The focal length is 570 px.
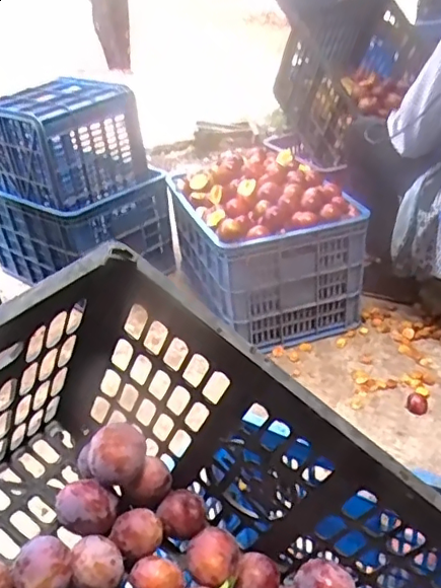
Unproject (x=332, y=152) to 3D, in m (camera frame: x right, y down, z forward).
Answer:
(0.343, -0.433, 1.815)

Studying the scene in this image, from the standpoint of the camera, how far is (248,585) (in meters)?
0.594

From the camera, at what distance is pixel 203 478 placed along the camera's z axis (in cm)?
62.4

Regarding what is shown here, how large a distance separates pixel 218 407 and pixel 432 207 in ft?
3.062

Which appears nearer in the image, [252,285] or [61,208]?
[252,285]

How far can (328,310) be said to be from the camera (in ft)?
4.804

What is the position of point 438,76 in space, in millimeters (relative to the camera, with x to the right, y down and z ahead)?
(416, -413, 1138)

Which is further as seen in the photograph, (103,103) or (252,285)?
(103,103)

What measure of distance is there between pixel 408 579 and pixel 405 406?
0.748 meters

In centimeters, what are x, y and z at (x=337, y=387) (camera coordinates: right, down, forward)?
(27.1, 21.9, 132.9)

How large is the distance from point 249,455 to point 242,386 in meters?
0.090

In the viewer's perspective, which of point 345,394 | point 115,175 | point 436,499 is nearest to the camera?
point 436,499

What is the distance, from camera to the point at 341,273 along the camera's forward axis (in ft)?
4.672

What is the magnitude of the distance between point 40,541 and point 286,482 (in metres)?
0.244

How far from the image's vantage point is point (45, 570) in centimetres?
51.4

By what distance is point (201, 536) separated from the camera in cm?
60.3

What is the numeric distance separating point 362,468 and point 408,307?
1124mm

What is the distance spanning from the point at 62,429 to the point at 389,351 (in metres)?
0.968

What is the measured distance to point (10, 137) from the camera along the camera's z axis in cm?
150.6

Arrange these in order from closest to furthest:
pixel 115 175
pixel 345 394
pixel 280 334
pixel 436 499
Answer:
pixel 436 499 < pixel 345 394 < pixel 280 334 < pixel 115 175

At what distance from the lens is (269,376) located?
50.7 cm

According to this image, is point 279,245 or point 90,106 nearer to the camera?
point 279,245

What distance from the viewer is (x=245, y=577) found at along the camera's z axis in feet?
1.964
